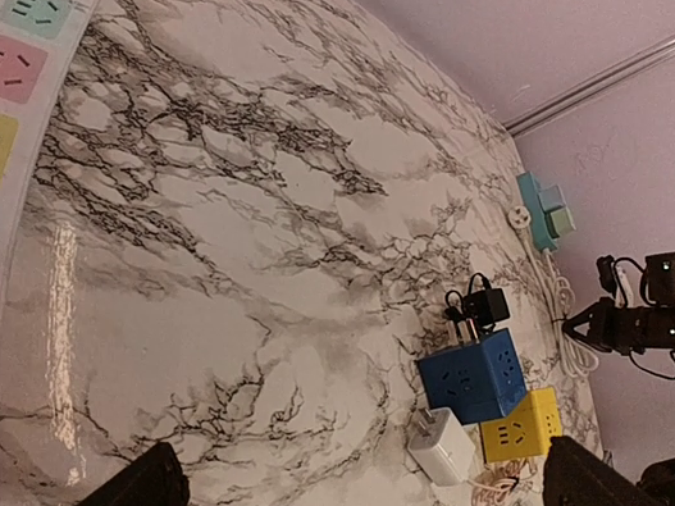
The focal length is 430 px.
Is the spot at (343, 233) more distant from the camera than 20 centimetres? yes
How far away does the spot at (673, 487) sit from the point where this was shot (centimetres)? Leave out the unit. 40.4
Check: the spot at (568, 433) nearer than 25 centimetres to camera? no
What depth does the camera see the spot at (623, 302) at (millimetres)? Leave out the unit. 518
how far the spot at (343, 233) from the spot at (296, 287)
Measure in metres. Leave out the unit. 0.071
